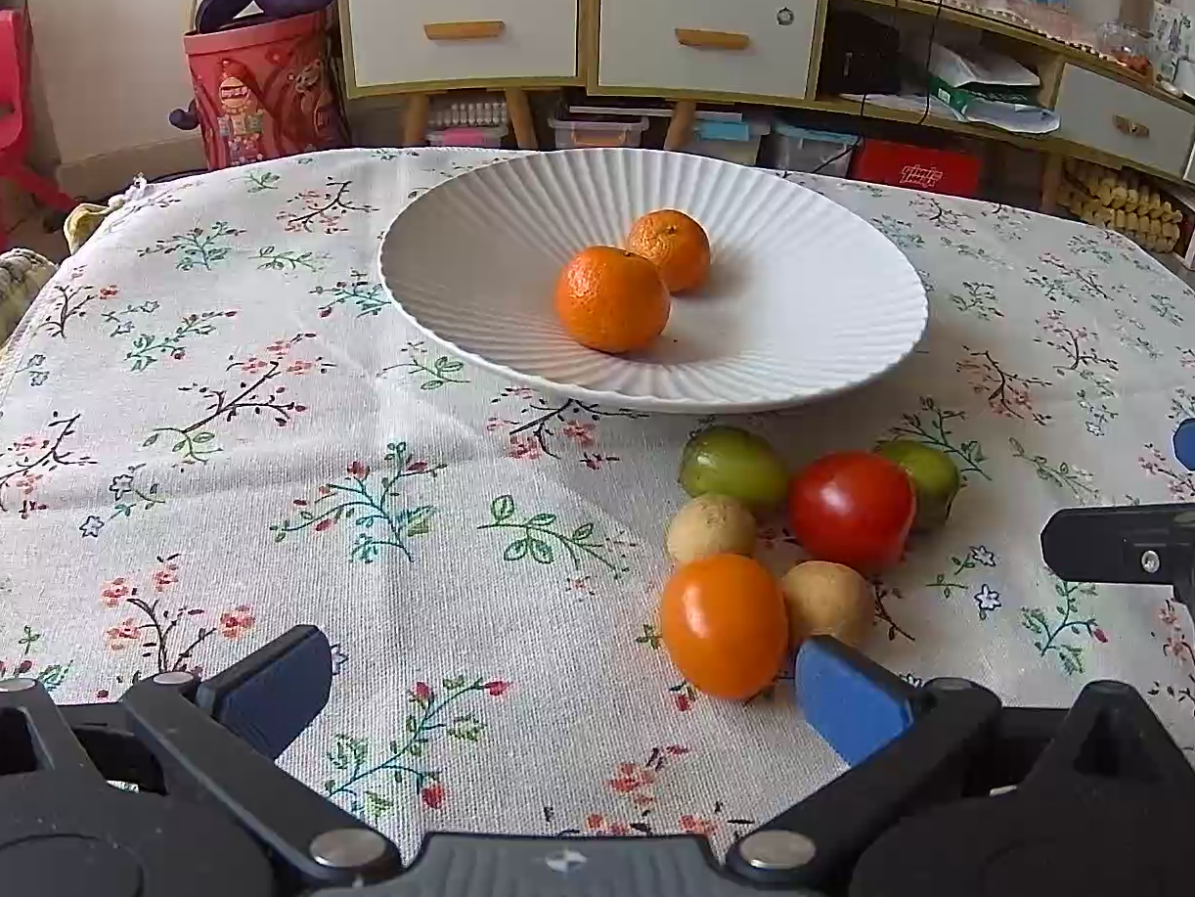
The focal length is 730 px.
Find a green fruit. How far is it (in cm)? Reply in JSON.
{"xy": [725, 459], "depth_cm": 21.1}
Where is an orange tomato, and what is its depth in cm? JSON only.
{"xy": [725, 613], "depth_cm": 16.8}
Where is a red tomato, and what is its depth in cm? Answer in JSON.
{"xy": [850, 503], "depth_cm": 19.1}
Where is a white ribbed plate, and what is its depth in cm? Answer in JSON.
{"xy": [812, 304], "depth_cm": 28.1}
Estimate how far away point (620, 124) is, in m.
1.158
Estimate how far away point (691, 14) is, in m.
0.980
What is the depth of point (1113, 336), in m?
0.333
